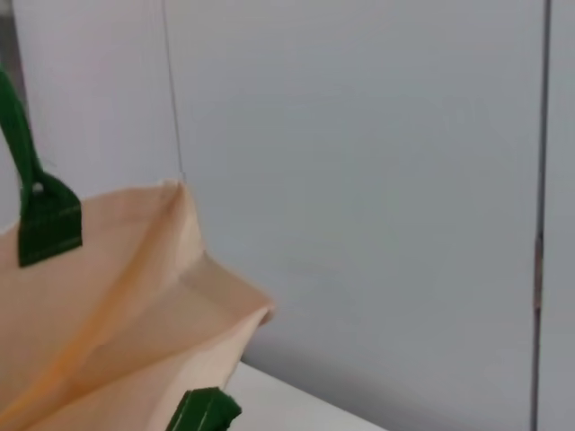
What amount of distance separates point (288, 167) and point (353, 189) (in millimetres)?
72

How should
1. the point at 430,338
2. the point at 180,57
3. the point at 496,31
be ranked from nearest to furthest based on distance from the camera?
the point at 496,31 < the point at 430,338 < the point at 180,57

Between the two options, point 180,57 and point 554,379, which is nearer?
point 554,379

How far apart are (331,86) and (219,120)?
0.15 metres

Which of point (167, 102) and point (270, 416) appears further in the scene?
point (167, 102)

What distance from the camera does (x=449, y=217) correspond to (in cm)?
36.9

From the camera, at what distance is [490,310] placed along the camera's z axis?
1.218ft

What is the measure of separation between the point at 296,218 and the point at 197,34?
0.20 metres

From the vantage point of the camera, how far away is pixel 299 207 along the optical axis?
469 millimetres

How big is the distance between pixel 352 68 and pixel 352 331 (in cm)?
21.7

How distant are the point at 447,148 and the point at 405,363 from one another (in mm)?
181

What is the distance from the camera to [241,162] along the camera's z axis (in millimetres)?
515

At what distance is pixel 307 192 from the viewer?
1.506ft

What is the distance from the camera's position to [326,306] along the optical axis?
475 mm

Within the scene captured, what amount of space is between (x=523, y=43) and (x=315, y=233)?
22.0 cm

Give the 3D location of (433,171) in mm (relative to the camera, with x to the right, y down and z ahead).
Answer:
(95, -31, 369)

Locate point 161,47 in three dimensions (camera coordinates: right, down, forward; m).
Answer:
(-0.139, -0.179, 0.576)

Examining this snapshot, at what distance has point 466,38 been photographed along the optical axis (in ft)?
1.07

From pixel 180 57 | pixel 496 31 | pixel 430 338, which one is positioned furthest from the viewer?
pixel 180 57

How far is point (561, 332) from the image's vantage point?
33.8cm

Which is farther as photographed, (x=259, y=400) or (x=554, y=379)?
(x=259, y=400)

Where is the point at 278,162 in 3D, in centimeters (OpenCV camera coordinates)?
(-1.3, -4.8, 47.8)

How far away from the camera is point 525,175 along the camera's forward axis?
1.068 feet
